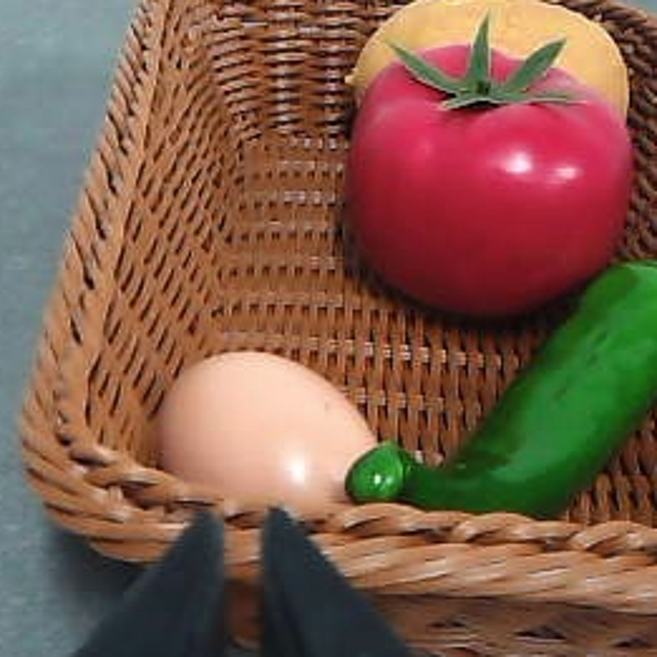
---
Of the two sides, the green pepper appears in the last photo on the right.
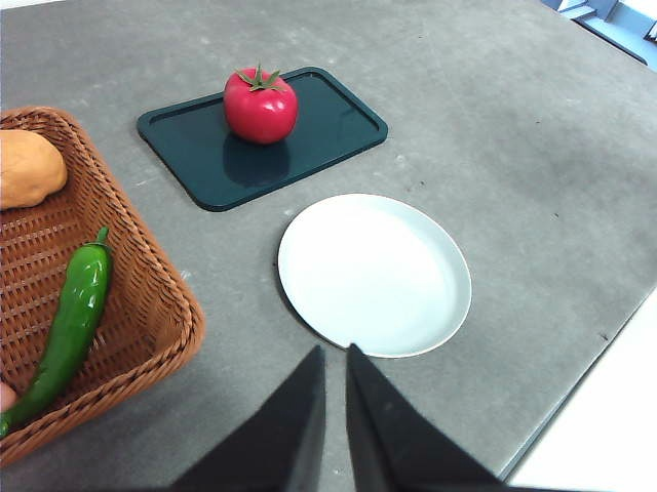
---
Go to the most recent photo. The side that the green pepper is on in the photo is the left.
